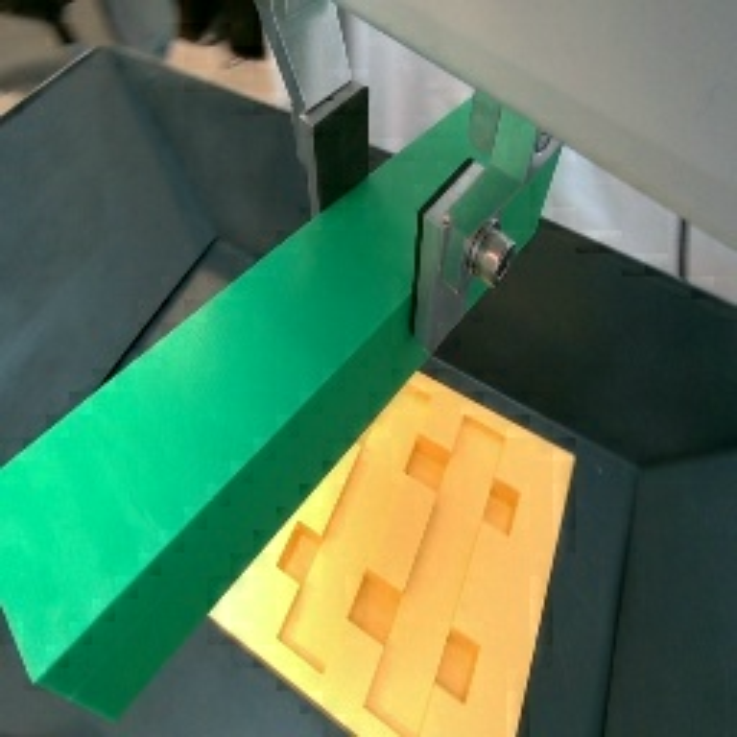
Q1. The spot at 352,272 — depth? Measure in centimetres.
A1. 12.7 centimetres

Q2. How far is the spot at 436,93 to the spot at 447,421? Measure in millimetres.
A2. 309 millimetres

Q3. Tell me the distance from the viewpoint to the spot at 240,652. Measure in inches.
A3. 14.7 inches

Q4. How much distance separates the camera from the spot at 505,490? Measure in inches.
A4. 15.3 inches

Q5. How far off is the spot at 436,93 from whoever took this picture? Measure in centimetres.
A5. 53.5 centimetres

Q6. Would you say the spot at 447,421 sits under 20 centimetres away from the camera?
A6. no

